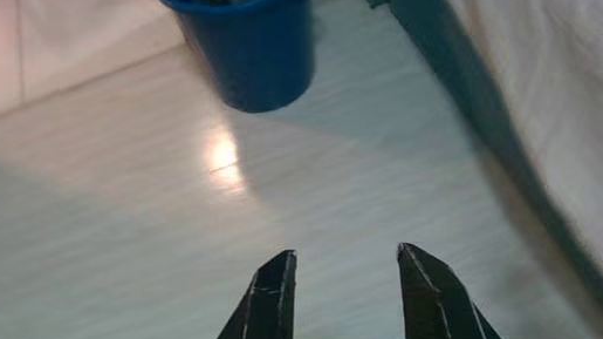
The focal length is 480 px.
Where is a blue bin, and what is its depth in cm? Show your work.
Pixel: (254, 45)
Edges: (178, 17), (312, 17)
Apparent span = 312 - 178 = 134 px
Physical span: about 23.5 cm
Distance from the camera = focal length * physical span / apparent span = 480 * 23.5 / 134 = 84.2 cm
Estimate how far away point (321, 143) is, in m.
0.886
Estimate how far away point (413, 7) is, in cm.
91.3
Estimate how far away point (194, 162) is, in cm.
93.0
